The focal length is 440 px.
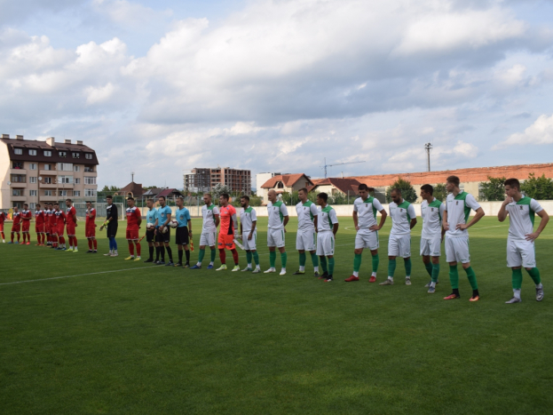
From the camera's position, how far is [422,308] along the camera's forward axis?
7.46 meters

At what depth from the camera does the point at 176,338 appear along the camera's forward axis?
5.97 meters

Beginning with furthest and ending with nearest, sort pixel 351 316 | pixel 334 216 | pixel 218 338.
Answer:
pixel 334 216
pixel 351 316
pixel 218 338

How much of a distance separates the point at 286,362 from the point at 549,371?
9.03ft

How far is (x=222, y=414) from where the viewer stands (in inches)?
149

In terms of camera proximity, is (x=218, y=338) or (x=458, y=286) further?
(x=458, y=286)

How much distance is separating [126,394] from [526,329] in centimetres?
526

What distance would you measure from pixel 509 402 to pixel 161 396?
315cm

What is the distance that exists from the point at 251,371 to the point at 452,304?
4.53 m

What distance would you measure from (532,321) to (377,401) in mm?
3845

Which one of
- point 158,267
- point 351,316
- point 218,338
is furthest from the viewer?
point 158,267

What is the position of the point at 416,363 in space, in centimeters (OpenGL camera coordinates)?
(156, -173, -492)

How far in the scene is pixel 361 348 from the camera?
17.7 feet

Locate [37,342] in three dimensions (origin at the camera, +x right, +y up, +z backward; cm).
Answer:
(-321, -181, -585)

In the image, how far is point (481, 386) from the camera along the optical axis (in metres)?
4.30

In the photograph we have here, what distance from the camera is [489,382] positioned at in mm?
4381

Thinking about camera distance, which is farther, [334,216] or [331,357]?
[334,216]

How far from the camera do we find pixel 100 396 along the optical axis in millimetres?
4149

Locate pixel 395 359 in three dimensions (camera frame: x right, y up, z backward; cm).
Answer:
(135, -172, -503)

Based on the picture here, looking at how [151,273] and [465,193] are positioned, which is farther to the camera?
[151,273]

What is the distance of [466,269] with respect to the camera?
26.1 ft

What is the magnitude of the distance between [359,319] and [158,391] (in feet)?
11.6

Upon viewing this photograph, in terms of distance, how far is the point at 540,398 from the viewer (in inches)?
158
